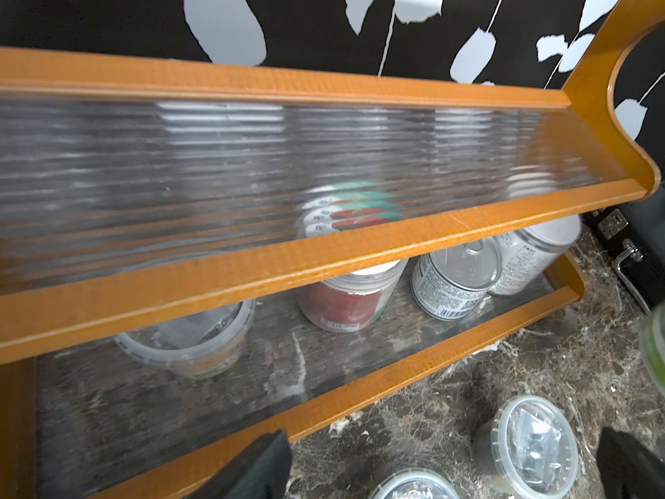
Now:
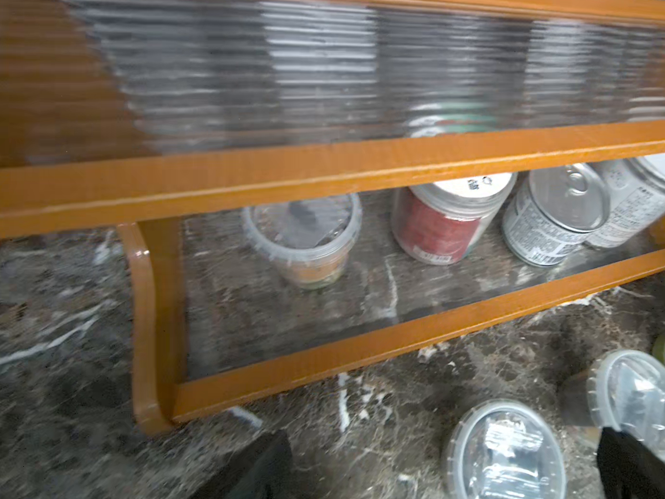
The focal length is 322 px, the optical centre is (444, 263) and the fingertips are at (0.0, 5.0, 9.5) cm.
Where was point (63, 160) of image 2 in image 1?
out of view
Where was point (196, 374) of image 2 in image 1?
out of view
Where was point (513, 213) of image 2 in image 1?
[419, 274]
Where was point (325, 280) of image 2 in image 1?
[219, 368]
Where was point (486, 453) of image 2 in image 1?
out of view
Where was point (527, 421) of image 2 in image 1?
[434, 487]
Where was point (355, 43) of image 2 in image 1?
[251, 140]
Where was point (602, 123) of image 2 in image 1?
[477, 204]
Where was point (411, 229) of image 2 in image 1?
[315, 302]
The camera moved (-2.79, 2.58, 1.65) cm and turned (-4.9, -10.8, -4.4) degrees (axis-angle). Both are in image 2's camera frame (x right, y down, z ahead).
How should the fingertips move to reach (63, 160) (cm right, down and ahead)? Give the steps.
In image 1: out of view, so can't triangulate
Estimated depth ≈ 10.5 cm
Right of the camera ≈ -12.5 cm
Down from the camera ≈ -3.2 cm
Offset = (right, down, depth) − fingertips = (-12.5, -3.2, 10.5) − (0.0, 5.0, 9.5) = (-12.5, -8.2, 1.0) cm
Between the fingers? no
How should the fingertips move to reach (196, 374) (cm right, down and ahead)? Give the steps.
In image 1: out of view, so can't triangulate
Estimated depth ≈ 22.0 cm
Right of the camera ≈ -17.0 cm
Down from the camera ≈ 7.1 cm
Offset = (right, down, depth) − fingertips = (-17.0, 7.1, 22.0) − (0.0, 5.0, 9.5) = (-17.0, 2.1, 12.5) cm
Between the fingers? no
